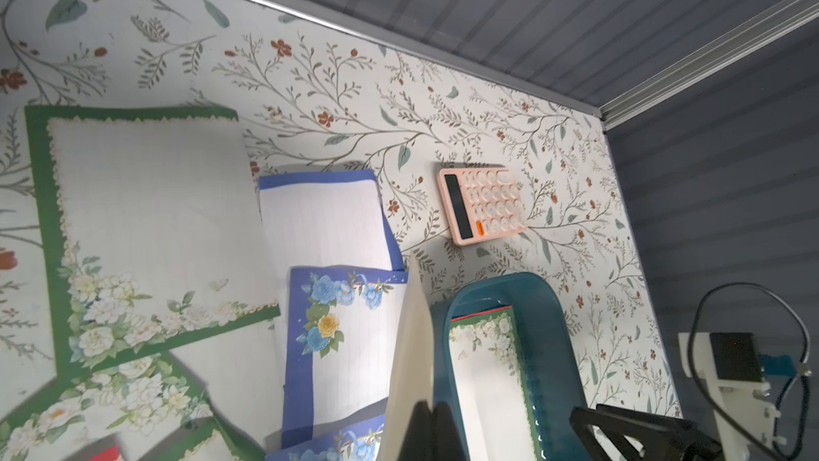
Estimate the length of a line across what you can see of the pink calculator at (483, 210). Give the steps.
Actual span ≈ 8.8 cm
Endpoints: (474, 166), (489, 239)
Span in pixels = √((489 − 474)² + (239 − 166)²) = 75 px
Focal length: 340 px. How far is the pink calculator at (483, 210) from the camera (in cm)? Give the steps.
Distance = focal length × actual span / span in pixels = 340 × 8.8 / 75 = 39.9 cm
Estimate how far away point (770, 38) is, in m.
0.55
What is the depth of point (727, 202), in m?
0.59
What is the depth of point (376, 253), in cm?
32.9
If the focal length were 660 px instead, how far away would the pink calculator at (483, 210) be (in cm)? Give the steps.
Distance = focal length × actual span / span in pixels = 660 × 8.8 / 75 = 77.4 cm
